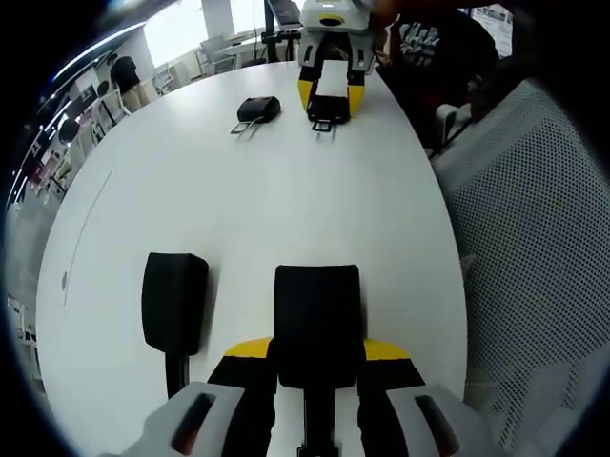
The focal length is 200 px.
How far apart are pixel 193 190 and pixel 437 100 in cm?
74.4

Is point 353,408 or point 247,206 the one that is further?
point 247,206

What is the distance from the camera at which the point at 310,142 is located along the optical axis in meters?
0.207

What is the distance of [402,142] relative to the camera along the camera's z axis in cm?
20.8

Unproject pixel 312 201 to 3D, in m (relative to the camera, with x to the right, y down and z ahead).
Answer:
(-0.002, -0.035, 0.171)

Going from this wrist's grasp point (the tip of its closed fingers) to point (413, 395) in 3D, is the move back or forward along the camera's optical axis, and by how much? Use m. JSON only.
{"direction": "back", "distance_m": 0.068}

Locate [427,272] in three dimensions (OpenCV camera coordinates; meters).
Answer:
(0.089, 0.025, 0.141)

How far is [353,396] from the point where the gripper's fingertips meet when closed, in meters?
0.053

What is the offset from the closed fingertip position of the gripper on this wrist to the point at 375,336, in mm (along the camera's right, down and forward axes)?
(38, 7, 8)

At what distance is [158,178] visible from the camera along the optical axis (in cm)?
20.2

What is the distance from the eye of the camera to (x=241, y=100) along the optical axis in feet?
0.906

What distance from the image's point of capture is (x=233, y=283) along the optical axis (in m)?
0.142

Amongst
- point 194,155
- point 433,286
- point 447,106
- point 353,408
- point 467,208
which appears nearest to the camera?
point 353,408

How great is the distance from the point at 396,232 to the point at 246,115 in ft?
0.766

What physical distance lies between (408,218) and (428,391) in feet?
0.468

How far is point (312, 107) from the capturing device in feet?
0.708

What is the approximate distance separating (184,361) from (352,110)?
32.1 cm

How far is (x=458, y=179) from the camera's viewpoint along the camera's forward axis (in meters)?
0.170

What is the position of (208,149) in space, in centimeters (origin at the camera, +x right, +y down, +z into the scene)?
(-13.7, -11.8, 21.5)

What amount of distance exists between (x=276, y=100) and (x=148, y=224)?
0.232 metres

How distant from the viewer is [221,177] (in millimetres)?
190

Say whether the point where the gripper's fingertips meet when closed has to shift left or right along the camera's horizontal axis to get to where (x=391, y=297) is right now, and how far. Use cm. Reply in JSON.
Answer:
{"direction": "right", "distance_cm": 5.2}

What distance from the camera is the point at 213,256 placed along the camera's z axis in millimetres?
152

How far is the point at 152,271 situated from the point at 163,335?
0.048 meters

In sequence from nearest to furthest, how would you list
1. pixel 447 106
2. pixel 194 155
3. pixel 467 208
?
1. pixel 467 208
2. pixel 194 155
3. pixel 447 106

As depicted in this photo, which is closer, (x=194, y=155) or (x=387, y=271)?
(x=387, y=271)

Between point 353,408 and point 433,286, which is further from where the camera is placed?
point 433,286
